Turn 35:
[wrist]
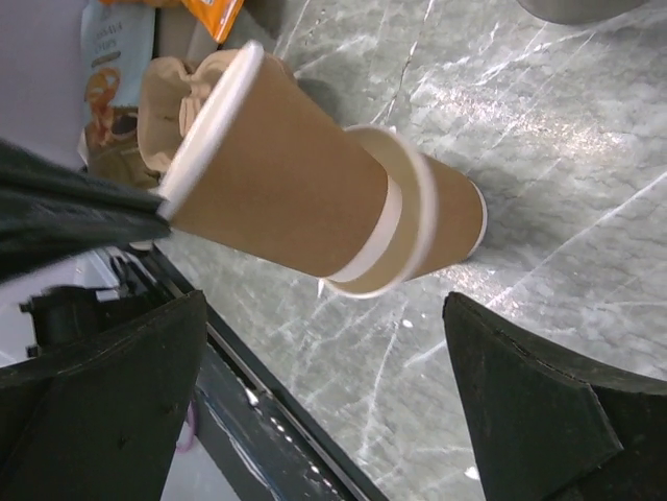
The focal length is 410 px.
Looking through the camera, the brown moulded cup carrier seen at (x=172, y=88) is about 15.7 inches away.
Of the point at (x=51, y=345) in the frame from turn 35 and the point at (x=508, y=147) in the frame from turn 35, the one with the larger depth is the point at (x=51, y=345) in the frame from turn 35.
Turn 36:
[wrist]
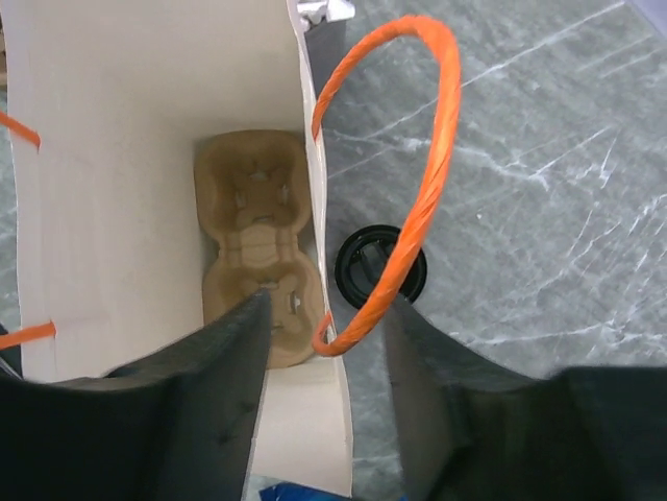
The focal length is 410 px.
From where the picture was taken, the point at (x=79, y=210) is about 7.2 inches away.
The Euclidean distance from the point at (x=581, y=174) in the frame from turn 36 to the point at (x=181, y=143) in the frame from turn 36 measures 15.6 inches.
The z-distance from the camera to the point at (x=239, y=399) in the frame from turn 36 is 4.1 inches.
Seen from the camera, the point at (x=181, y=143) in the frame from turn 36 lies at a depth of 13.4 inches.
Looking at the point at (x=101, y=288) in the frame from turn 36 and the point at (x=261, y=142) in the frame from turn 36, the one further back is the point at (x=261, y=142) in the frame from turn 36.
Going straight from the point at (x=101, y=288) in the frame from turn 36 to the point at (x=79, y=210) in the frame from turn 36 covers 1.5 inches.
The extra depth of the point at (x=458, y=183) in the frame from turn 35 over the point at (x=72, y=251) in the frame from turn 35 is 2.8 inches.
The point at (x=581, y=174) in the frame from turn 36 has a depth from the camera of 16.9 inches.
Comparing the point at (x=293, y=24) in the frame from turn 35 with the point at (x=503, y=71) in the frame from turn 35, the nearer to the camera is the point at (x=503, y=71) in the frame from turn 35.
